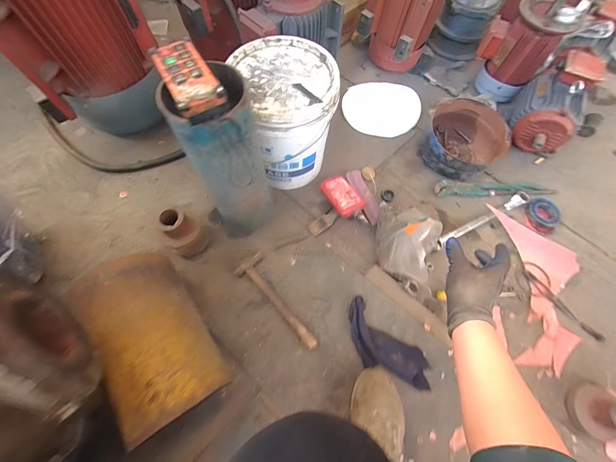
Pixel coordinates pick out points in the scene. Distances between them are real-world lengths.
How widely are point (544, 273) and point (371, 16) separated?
3.358 ft

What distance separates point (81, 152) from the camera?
3.083ft

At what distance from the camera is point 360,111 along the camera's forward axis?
102.1cm

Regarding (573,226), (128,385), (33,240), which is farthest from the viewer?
(573,226)

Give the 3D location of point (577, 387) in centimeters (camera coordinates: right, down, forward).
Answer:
(66.1, 38.3, 68.1)

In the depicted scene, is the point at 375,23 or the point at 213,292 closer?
the point at 213,292

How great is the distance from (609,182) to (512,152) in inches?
13.30

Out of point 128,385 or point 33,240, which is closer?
point 128,385

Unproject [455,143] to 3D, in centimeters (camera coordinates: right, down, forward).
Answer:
(51.9, -30.6, 97.6)

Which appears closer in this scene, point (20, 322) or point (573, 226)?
point (20, 322)

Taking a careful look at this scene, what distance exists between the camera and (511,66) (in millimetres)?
962

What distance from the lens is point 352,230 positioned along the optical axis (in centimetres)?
86.5

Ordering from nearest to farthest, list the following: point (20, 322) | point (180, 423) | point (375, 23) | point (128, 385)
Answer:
point (20, 322), point (128, 385), point (180, 423), point (375, 23)

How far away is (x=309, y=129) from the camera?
66.5 cm

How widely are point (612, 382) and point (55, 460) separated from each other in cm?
118.4

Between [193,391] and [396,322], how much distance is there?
504 millimetres

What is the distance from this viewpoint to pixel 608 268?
809 millimetres

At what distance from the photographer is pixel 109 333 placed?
0.531 meters

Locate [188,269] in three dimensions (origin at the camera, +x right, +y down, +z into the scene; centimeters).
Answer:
(-34.3, 11.0, 79.8)

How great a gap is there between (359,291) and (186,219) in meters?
0.495

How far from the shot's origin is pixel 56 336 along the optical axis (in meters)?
0.381

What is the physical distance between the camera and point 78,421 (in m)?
0.445

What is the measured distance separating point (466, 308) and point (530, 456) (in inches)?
7.09
